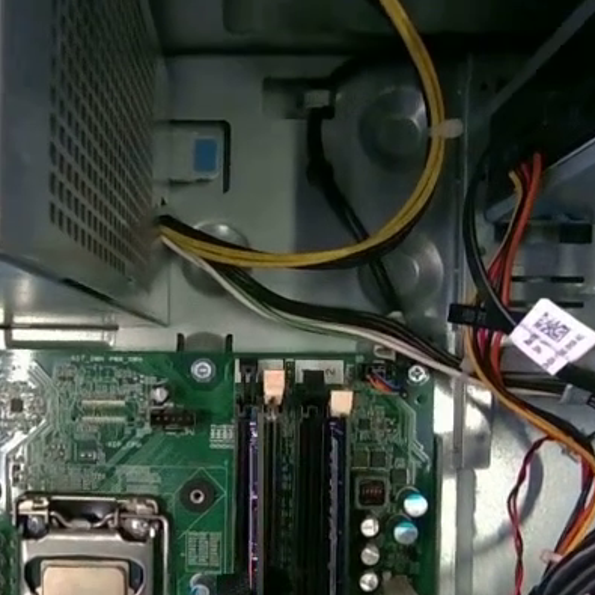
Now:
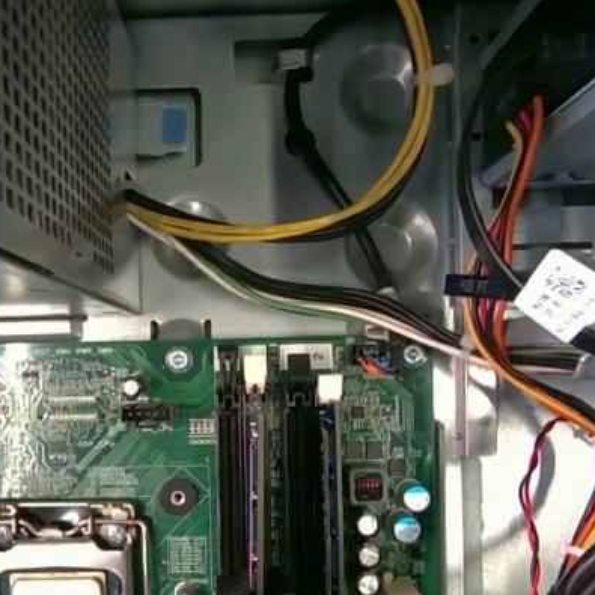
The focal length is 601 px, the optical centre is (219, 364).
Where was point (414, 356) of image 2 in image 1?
[418, 375]
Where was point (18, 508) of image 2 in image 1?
[51, 500]
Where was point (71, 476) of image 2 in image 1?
[100, 473]
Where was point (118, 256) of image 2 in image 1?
[152, 274]
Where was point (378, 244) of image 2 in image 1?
[389, 271]
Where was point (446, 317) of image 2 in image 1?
[448, 340]
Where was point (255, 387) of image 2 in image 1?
[273, 399]
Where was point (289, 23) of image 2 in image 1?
[315, 63]
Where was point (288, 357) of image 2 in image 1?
[303, 372]
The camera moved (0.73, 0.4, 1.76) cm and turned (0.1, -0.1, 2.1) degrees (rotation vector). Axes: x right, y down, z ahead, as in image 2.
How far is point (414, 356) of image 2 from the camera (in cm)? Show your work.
In image 1: (418, 375)
Lens distortion: small
With the camera's turn undone = (418, 375) rotated by (-0.1, 0.1, -2.1) degrees = (419, 369)
Shift in y = 369 - 356 = 13 px
Pixels from centre = 369 - 364 = 5 px
Depth = (focal length · move down - pixels from centre · move ahead) / shift = (601 · 0.4 - 5 · 1.76) / 13 = (240.4 - 8.8) / 13 = 231.6 / 13 = 17.8 cm
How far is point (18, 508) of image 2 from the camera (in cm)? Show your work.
In image 1: (51, 500)
Lens distortion: small
With the camera's turn undone = (51, 500) rotated by (-0.1, 0.1, -2.1) degrees = (57, 507)
Shift in x = 57 - 18 = 39 px
Pixels from centre = 57 - 219 = -162 px
Depth = (focal length · move right - pixels from centre · move ahead) / shift = (601 · 0.73 - (-162) · 1.76) / 39 = (438.73 - (-285.12)) / 39 = 723.85 / 39 = 18.6 cm
